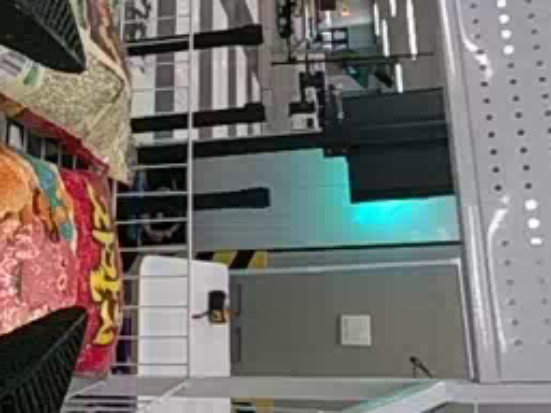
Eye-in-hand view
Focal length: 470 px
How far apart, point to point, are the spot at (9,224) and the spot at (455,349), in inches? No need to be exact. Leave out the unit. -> 76
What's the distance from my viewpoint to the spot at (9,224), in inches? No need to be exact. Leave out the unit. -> 10
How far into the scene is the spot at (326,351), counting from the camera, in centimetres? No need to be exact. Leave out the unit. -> 198
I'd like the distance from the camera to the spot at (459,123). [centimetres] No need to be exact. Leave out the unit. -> 42
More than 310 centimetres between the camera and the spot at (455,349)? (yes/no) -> no
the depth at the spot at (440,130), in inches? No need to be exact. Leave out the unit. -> 51
